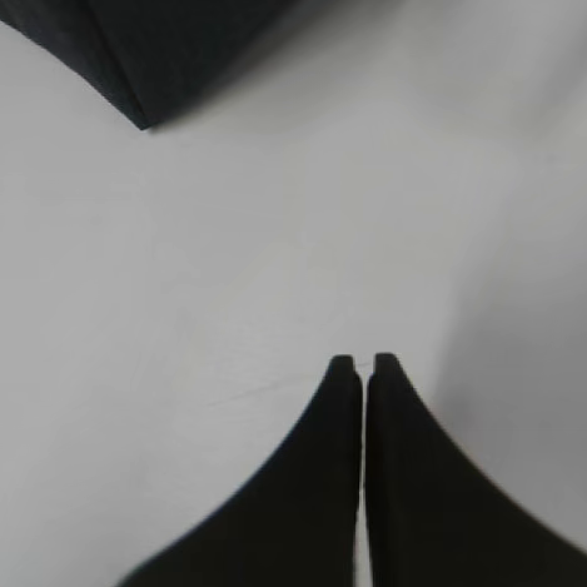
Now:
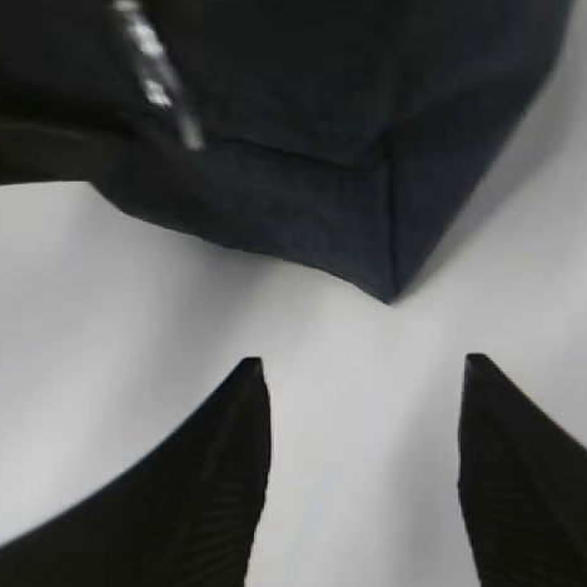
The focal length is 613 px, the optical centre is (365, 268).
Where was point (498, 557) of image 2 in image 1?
on the gripper
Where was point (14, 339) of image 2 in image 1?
out of view
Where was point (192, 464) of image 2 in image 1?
on the gripper
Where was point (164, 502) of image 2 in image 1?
on the gripper
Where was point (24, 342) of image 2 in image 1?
out of view
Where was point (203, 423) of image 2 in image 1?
on the gripper
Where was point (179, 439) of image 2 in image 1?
on the gripper
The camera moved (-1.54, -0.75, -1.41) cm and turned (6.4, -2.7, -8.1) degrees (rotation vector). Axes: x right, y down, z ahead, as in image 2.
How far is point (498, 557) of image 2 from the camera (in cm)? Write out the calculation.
Same point in image 1: it moves with the camera, so can't triangulate
Estimated depth ≈ 9.1 cm
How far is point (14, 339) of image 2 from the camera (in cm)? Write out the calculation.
Same point in image 1: out of view, so can't triangulate
Estimated depth ≈ 24.9 cm
